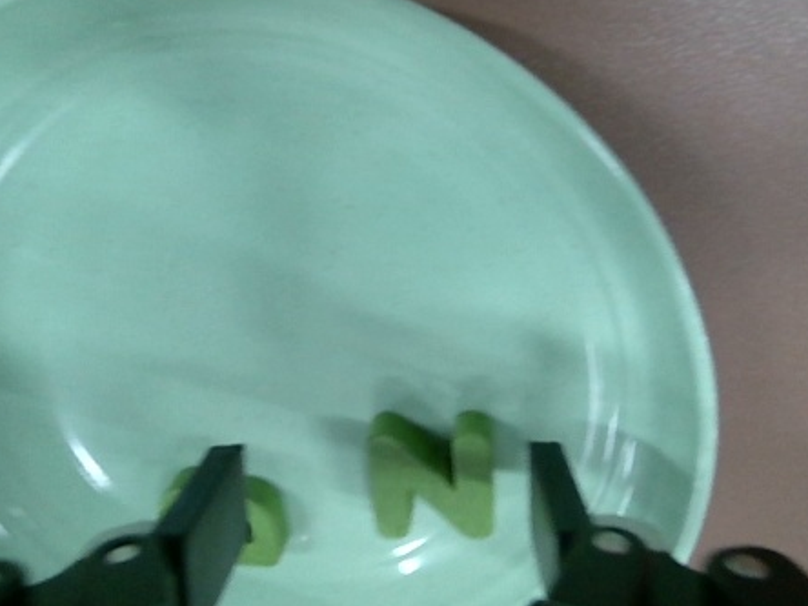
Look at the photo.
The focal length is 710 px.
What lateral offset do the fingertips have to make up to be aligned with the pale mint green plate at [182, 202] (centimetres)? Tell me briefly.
My estimate is 4.5 cm to the left.

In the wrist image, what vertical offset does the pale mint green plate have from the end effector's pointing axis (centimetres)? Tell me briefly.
6.3 cm up in the wrist view.

